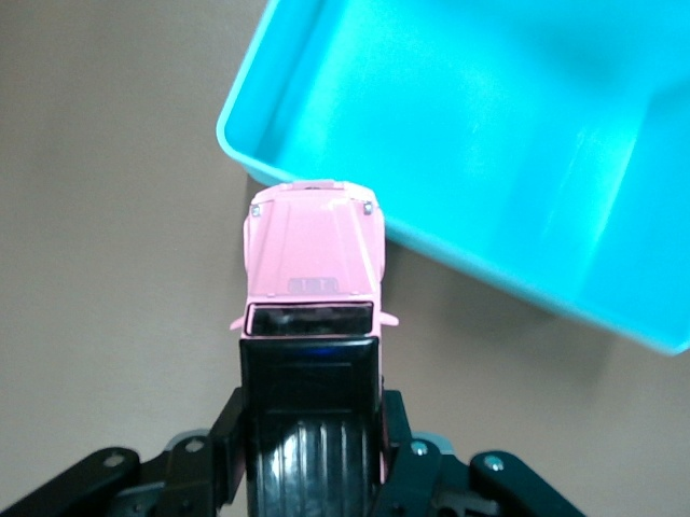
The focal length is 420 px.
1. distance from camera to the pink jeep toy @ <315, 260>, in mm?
Maybe 149 mm.
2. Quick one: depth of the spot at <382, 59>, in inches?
Estimated at 12.6 in.
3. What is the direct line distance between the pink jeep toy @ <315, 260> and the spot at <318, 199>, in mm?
Around 24 mm.
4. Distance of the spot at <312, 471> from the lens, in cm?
Estimated at 13.5 cm.
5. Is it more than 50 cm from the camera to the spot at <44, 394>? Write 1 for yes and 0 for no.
0
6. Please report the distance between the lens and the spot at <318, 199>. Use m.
It's 0.156 m away.
